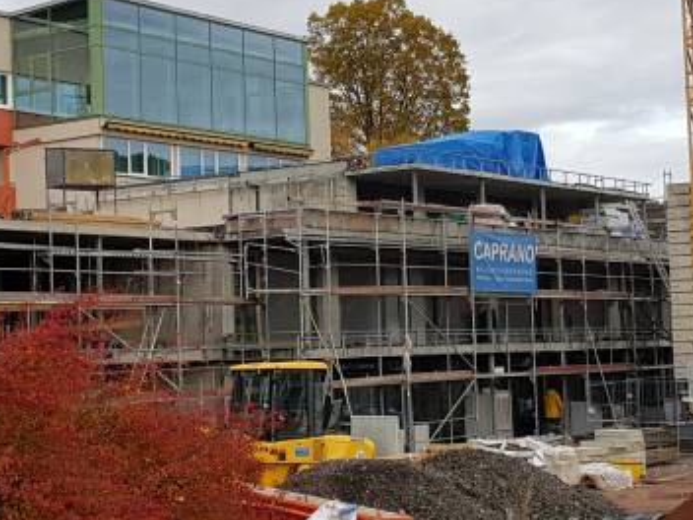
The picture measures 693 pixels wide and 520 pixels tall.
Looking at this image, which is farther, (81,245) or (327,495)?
(81,245)

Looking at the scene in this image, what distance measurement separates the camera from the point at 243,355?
33.3 meters

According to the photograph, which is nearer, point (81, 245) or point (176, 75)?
point (81, 245)

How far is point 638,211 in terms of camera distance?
53.8 metres

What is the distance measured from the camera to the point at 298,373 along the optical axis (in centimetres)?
2848

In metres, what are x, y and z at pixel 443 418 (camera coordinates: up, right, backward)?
(-4.37, 2.65, -39.55)

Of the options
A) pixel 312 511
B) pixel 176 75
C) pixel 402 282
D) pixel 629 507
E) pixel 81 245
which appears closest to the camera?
pixel 312 511

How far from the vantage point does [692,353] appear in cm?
4501

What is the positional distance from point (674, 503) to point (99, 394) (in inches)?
717

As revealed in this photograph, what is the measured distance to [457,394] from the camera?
39.9 m

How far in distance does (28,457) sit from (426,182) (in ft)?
113

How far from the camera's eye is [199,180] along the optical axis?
124 feet

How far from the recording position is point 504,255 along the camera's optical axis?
3908 centimetres

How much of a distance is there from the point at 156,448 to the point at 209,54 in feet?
120

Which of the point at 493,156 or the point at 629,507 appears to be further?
the point at 493,156

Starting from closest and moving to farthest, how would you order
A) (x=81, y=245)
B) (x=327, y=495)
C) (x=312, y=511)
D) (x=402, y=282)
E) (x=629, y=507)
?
(x=312, y=511), (x=327, y=495), (x=629, y=507), (x=81, y=245), (x=402, y=282)

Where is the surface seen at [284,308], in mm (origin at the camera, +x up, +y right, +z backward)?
(-1175, -1530, -34502)

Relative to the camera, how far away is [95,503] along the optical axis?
8.18m

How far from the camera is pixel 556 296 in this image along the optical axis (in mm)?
42432

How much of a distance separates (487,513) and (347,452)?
6.64 m

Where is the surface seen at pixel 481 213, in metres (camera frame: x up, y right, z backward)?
(1.28, 3.68, -39.30)

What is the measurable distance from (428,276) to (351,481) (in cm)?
2176

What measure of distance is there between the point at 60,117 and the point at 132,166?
8.56ft
